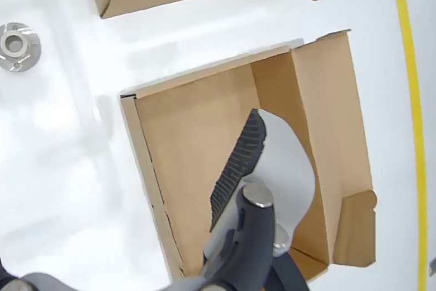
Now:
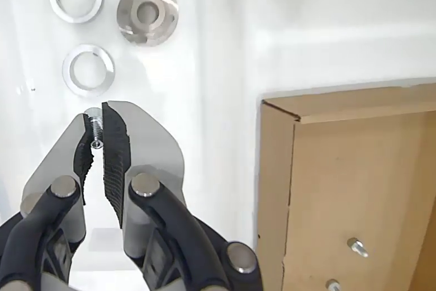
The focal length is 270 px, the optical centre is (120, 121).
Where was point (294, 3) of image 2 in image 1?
[123, 23]
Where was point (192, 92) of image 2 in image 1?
[66, 99]
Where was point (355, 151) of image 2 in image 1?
[199, 118]
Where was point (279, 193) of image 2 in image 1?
[146, 156]
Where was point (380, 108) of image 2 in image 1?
[187, 75]
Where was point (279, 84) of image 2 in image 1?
[130, 81]
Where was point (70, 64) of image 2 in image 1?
out of view
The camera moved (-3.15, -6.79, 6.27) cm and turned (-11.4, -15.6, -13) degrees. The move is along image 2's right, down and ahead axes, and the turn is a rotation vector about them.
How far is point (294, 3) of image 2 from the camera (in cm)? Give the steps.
In image 1: (123, 23)
Lens distortion: too large to triangulate
Depth ≈ 23.3 cm
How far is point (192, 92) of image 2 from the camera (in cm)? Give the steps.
In image 1: (66, 99)
Lens distortion: small
Corrected for the turn = (66, 99) rotated by (11.4, 15.6, 13) degrees = (152, 41)
Parallax in y = 41 − 92 = -51 px
Pixels from centre = 41 − 121 = -80 px
Depth = (focal length × move down − pixels from centre × move ahead) ÷ parallax = (270 × (-6.79) − (-80) × 6.27) ÷ (-51) = (-1833.3 − (-501.6)) ÷ (-51) = -1331.7 ÷ (-51) = 26.1 cm
